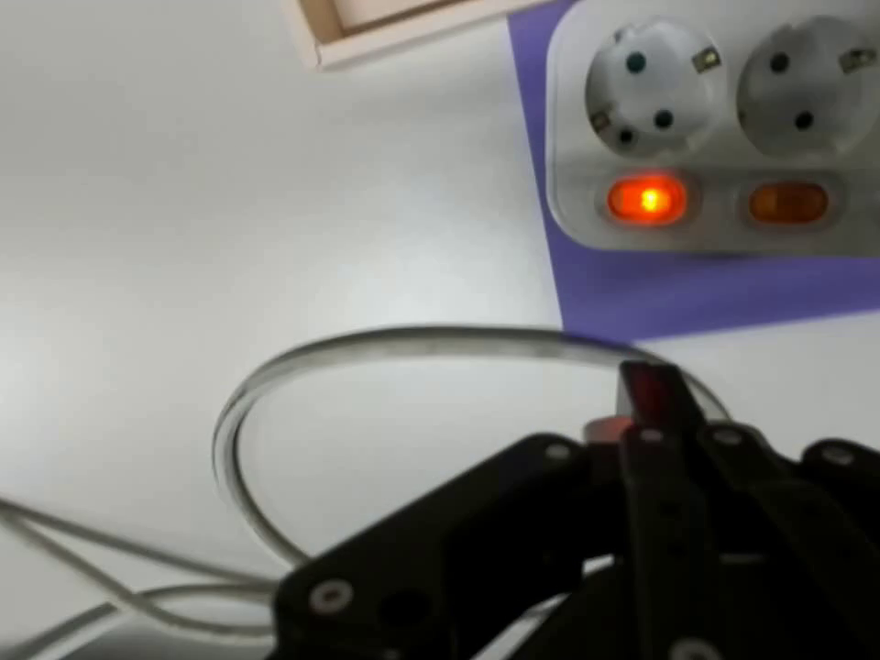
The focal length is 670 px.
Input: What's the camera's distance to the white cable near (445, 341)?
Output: 264 mm
